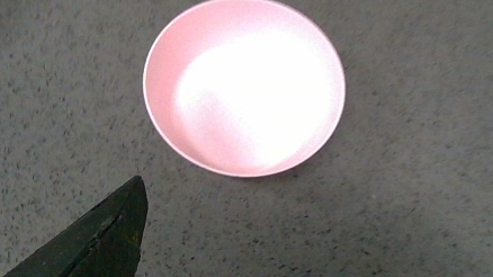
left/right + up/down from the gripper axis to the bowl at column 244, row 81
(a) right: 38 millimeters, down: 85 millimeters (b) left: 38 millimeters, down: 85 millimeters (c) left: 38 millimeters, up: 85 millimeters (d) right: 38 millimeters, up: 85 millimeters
(b) left: 38 millimeters, down: 85 millimeters
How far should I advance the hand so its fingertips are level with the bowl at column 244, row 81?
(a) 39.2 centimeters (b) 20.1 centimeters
(b) 20.1 centimeters
